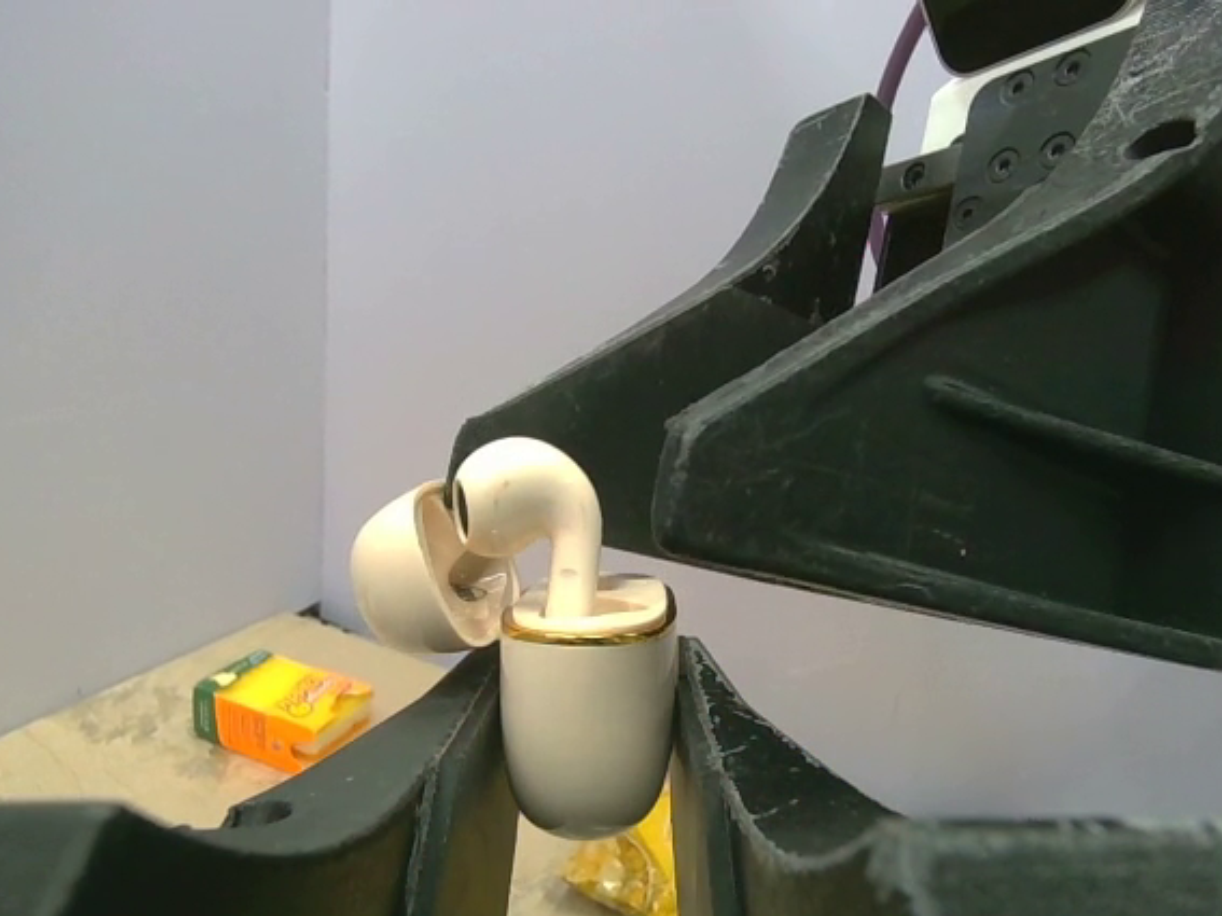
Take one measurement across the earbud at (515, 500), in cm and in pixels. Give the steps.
Actual span ≈ 2.1 cm
Edge pixels: (468, 460), (597, 570)
Apparent span = √((597 − 468)² + (570 − 460)²) = 170 px
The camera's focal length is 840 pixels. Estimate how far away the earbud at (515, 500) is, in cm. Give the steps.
Depth = focal length × actual span / apparent span = 840 × 2.1 / 170 = 10.4 cm
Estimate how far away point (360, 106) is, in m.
0.759
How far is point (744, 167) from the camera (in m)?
0.642
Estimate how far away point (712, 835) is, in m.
0.070
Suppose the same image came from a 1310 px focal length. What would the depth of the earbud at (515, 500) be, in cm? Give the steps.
Depth = focal length × actual span / apparent span = 1310 × 2.1 / 170 = 16.2 cm
